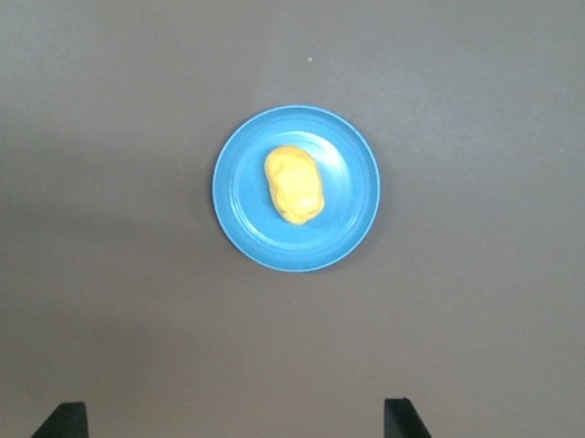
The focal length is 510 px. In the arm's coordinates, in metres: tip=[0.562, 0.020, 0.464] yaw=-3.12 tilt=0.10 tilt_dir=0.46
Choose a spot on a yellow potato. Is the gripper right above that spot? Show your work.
Yellow potato: at (294, 177)
Spot straight below the gripper: (290, 219)
Gap right in the image ≈ 0.006 m
Gap up in the image ≈ 0.049 m
Image right, in the arm's axes = (cos(yaw), sin(yaw)) = (cos(-3.12), sin(-3.12)) = (-1.000, -0.022)
Image up, in the arm's axes = (-sin(yaw), cos(yaw)) = (0.022, -1.000)
Move = gap right × image right + gap up × image up = 0.006 × (-1.000, -0.022) + 0.049 × (0.022, -1.000) = (-0.005, -0.049) m
New position = tip + move = (0.562, 0.020) + (-0.005, -0.049) = (0.557, -0.029) m
Length of the move = √((-0.005)² + (-0.049)²) = 0.049 m
Lined up (within 0.02 m)? 0.049 ≥ 0.02, so no
